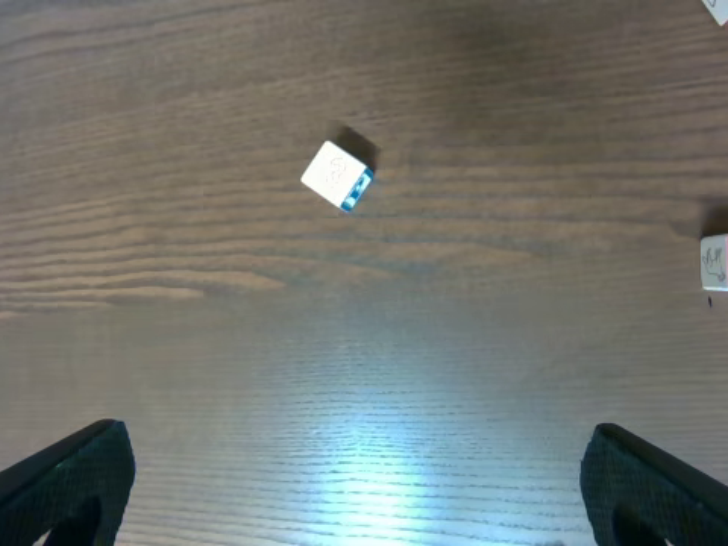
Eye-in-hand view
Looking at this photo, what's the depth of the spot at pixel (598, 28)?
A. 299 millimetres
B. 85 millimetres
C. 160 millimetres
A. 299 millimetres

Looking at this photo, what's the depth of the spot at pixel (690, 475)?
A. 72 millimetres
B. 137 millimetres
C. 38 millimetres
A. 72 millimetres

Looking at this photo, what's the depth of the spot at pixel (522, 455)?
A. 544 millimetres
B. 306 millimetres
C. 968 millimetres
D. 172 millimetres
B. 306 millimetres

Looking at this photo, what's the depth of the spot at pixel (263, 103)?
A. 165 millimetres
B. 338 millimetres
B. 338 millimetres

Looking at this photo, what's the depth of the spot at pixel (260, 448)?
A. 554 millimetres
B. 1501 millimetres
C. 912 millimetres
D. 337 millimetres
D. 337 millimetres

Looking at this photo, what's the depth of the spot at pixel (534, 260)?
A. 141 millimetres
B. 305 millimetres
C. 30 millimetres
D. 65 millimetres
B. 305 millimetres

